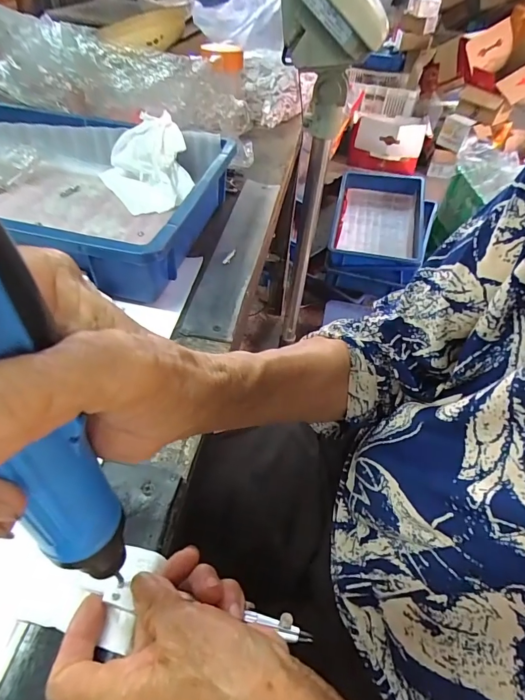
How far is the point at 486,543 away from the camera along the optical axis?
0.597 feet

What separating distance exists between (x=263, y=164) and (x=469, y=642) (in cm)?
70.9

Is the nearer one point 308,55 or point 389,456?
point 389,456

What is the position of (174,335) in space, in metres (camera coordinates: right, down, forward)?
(-0.086, -0.014, 0.390)

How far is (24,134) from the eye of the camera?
60.8cm

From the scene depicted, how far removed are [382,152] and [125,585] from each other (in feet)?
8.989

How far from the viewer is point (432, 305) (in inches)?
9.21

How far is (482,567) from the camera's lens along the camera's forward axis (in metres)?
0.186

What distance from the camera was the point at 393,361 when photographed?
26.2 cm

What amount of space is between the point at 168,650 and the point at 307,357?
0.496 ft

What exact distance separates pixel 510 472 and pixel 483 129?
2.689m

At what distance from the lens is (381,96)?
7.912 feet

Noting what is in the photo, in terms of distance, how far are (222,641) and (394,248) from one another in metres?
1.454

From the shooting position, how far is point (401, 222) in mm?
1444

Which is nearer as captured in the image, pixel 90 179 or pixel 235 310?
pixel 235 310

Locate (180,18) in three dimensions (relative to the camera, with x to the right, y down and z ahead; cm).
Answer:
(-16.9, -68.4, 81.9)

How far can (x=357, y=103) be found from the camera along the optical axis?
2.409m

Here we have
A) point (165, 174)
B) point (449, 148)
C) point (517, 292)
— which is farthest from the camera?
point (449, 148)

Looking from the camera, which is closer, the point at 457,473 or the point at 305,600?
the point at 457,473

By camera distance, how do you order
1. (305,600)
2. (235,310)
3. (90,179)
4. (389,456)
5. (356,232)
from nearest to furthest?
(389,456) < (305,600) < (235,310) < (90,179) < (356,232)

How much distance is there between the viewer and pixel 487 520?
180 mm

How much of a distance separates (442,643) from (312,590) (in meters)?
0.153

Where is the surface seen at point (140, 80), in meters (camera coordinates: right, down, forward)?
(-0.216, -0.477, 0.703)
